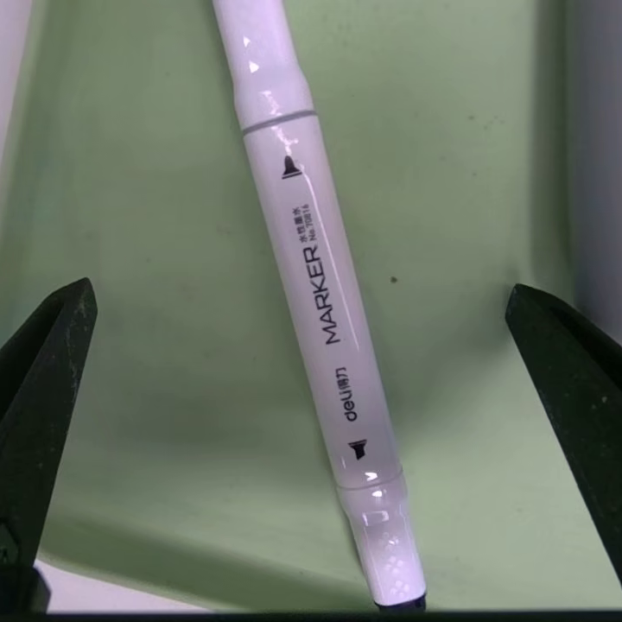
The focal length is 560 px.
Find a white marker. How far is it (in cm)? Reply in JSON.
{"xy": [278, 119], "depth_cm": 11.1}
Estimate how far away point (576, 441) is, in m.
0.10
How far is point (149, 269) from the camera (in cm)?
13.1
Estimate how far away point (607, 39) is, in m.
0.10
